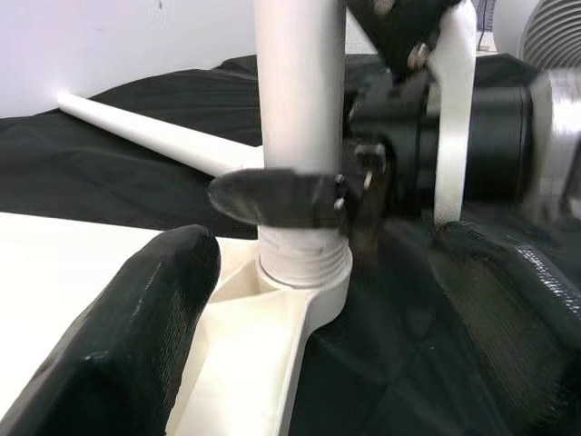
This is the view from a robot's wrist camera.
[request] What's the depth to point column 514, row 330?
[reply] Around 67 mm
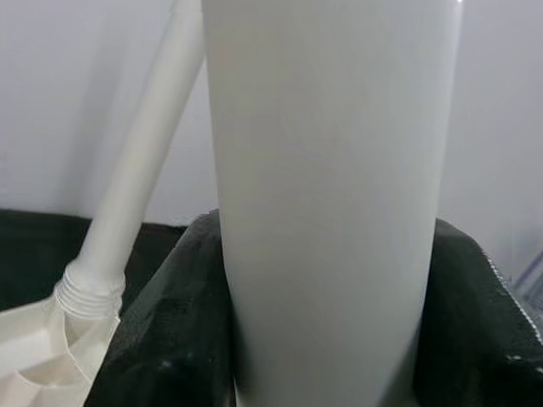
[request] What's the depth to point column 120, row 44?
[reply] Around 389 mm
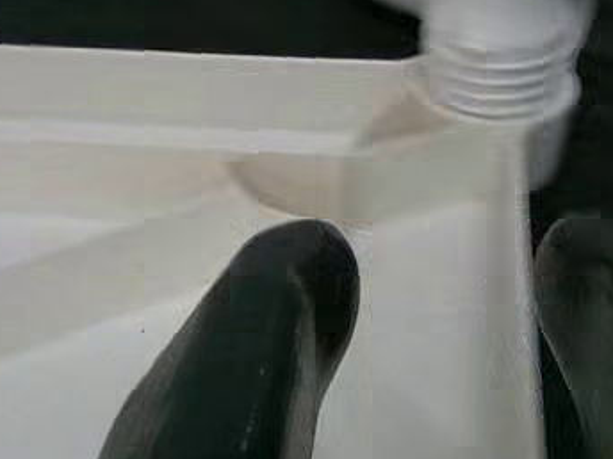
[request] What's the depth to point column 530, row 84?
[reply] Around 200 mm
